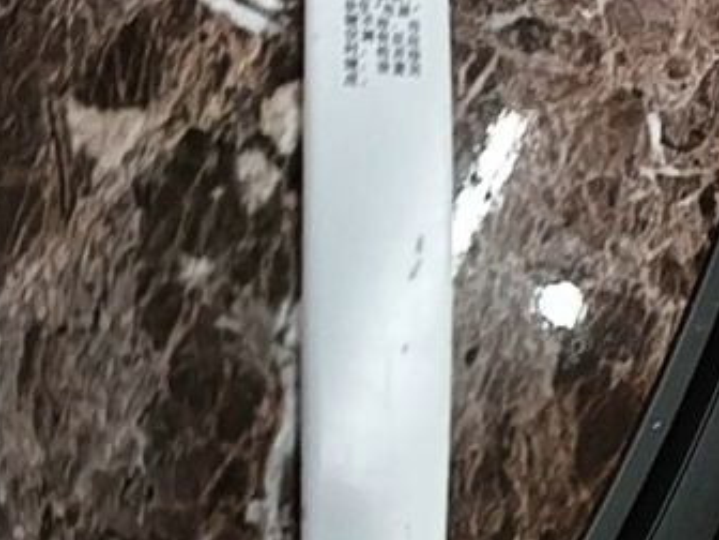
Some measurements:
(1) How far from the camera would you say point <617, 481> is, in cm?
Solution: It's about 15.2 cm away.
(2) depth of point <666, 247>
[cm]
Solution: It's 15.7 cm away.
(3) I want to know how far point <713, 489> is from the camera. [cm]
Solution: It's about 16.0 cm away.
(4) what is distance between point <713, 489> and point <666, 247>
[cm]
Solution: It comes to 6.0 cm.
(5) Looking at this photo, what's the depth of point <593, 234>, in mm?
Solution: 152 mm.
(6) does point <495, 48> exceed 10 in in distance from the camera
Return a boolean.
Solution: false
